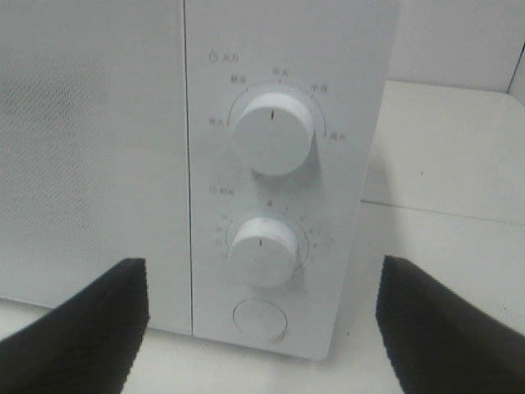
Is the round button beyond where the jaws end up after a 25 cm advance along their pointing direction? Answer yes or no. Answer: no
